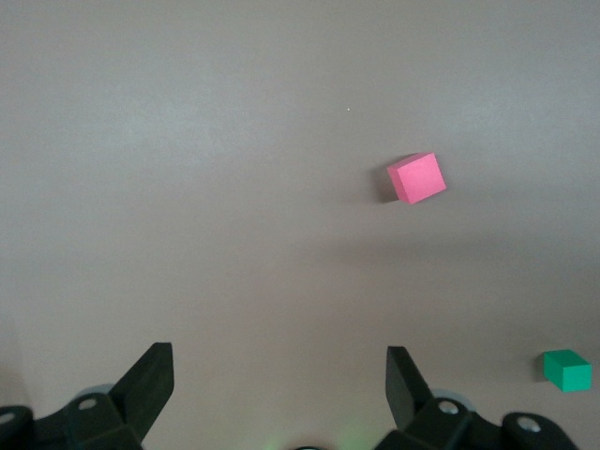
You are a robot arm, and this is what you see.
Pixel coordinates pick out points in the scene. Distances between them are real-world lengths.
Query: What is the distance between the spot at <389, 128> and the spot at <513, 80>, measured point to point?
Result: 21.0 centimeters
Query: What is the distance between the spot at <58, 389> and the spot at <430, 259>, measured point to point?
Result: 72.3 centimeters
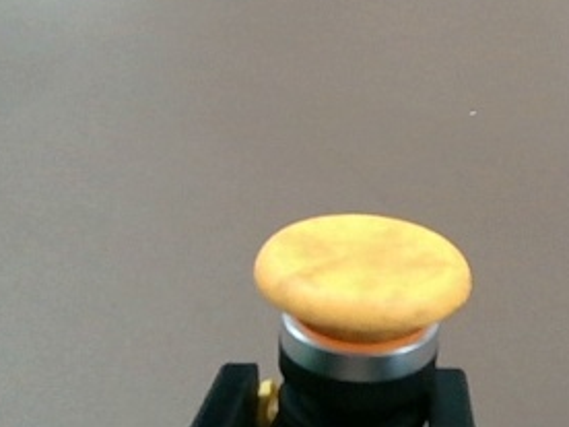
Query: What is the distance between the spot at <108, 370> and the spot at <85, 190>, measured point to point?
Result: 10.3 centimeters
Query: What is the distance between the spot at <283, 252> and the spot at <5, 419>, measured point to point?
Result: 13.6 centimeters
